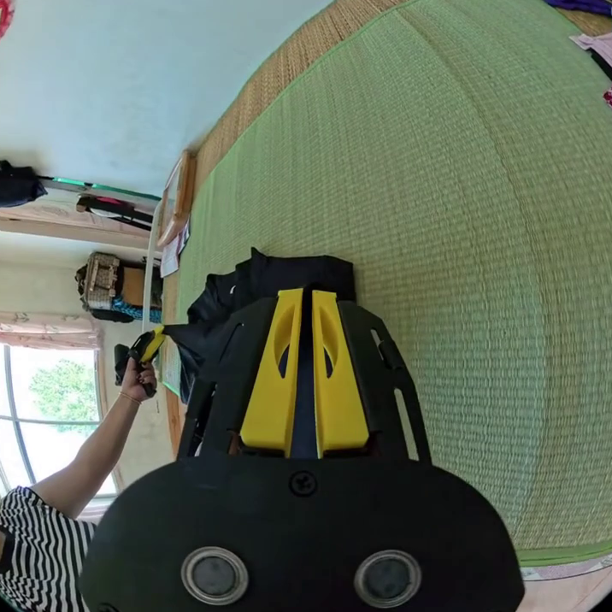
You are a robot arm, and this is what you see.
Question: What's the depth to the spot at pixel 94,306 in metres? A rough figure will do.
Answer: It's roughly 2.24 meters from the lens.

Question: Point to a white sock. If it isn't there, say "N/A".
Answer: N/A

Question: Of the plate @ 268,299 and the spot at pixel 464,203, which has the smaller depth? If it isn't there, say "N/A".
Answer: N/A

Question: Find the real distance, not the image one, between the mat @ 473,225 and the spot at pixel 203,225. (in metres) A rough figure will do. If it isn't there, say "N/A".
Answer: About 0.86 meters.

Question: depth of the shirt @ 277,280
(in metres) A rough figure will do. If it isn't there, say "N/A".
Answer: Approximately 0.42 meters.

